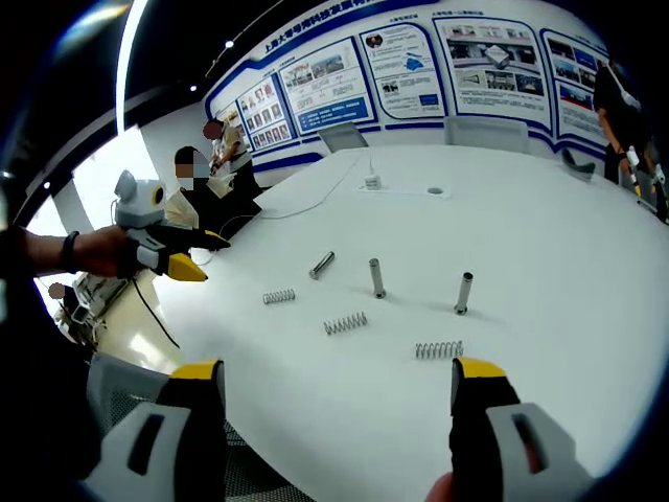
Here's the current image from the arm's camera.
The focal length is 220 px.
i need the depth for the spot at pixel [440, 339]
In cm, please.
about 21.4 centimeters
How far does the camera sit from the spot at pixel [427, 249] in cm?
about 33.7 centimeters
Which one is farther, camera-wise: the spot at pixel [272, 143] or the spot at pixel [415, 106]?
the spot at pixel [272, 143]
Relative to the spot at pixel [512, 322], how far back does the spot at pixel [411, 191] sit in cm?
about 32.5 centimeters
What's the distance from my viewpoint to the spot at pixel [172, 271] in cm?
about 18.6 centimeters
